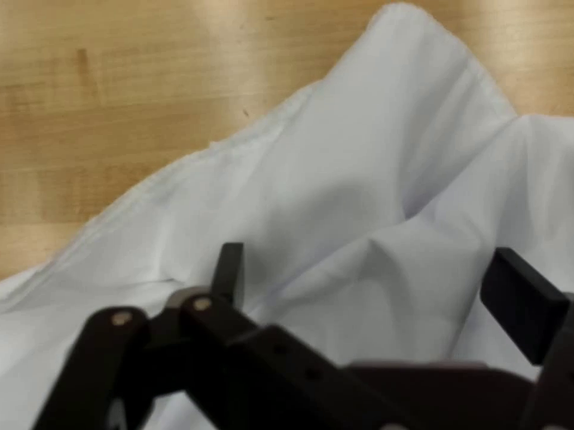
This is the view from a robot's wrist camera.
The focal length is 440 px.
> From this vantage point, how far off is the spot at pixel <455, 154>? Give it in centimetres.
approx. 16 centimetres
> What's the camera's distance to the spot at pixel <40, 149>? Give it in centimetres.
approx. 21 centimetres
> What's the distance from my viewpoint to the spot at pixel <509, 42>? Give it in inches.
approx. 7 inches
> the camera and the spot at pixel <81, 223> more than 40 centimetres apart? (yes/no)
no
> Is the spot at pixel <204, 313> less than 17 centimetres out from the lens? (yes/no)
yes
